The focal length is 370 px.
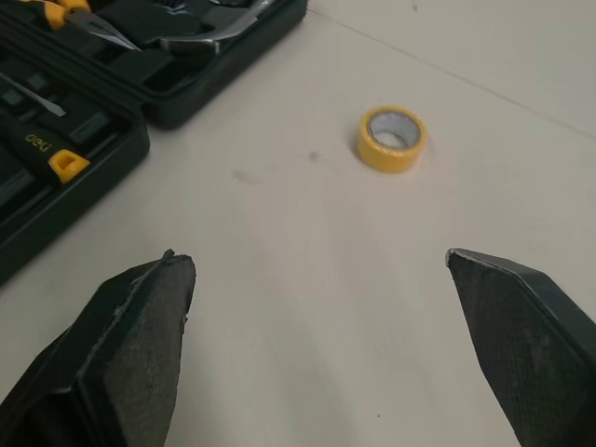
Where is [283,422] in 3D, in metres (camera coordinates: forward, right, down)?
(0.165, -0.007, 0.091)

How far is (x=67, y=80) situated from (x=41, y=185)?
0.079 meters

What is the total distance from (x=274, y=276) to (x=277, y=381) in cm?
5.4

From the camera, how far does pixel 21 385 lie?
0.180 feet

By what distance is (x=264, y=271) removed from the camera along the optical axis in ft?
0.657

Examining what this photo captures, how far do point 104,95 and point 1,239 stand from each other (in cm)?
10.7

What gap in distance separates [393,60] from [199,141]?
0.570 feet

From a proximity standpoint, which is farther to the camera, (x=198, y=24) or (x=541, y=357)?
(x=198, y=24)

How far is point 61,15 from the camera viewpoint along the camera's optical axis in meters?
0.271

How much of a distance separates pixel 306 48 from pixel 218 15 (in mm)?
74

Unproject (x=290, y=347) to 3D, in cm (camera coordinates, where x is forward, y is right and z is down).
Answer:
(18.1, -0.5, 6.2)

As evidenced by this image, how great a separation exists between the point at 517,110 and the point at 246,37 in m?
0.215

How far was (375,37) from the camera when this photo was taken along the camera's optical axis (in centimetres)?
31.3

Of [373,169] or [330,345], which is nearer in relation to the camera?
[330,345]

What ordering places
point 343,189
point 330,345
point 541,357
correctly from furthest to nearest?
point 343,189 > point 330,345 > point 541,357

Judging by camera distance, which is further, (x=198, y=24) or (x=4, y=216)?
(x=198, y=24)

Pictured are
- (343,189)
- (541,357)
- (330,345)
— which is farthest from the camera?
(343,189)

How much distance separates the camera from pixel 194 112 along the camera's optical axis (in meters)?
0.252

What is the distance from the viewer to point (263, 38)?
0.917 ft

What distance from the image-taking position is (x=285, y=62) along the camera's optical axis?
0.290 meters

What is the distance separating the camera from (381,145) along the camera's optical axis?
234mm

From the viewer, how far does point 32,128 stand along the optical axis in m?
0.218

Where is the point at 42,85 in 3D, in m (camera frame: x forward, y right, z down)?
(0.239, -0.171, -0.092)
